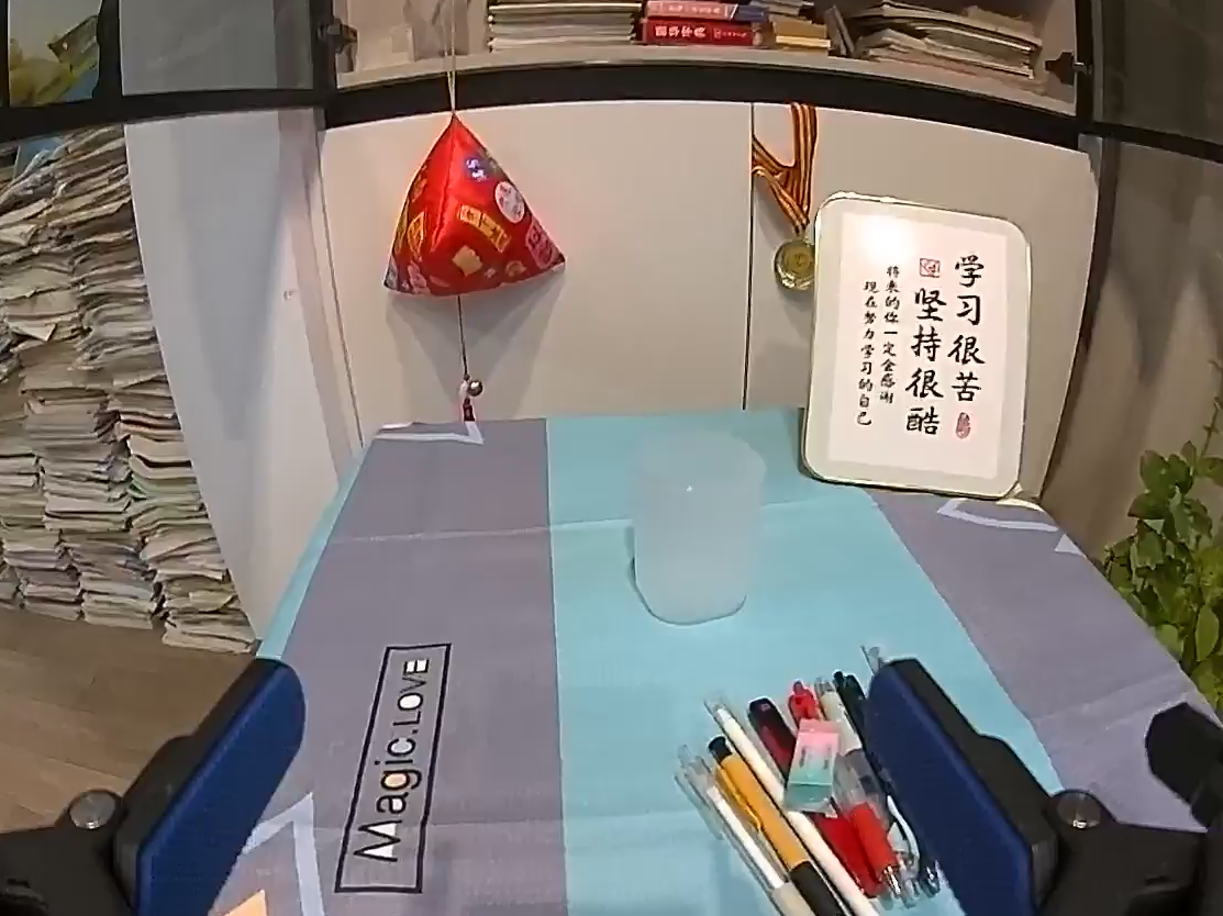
Query: need width of the frosted plastic cup located at (673, 570)
(in inches) Digits only.
Result: 2.8
Query: Quick question, how long is the frosted plastic cup located at (673, 570)? (in inches) Digits only.
Result: 4.6
Query: Checking: how far is the red ornament located at (470, 233) from my camera right now? (in inches) Digits only.
Result: 24.8
Query: What's the camera's distance to the frosted plastic cup located at (673, 570)? (in inches) Digits only.
Result: 14.9
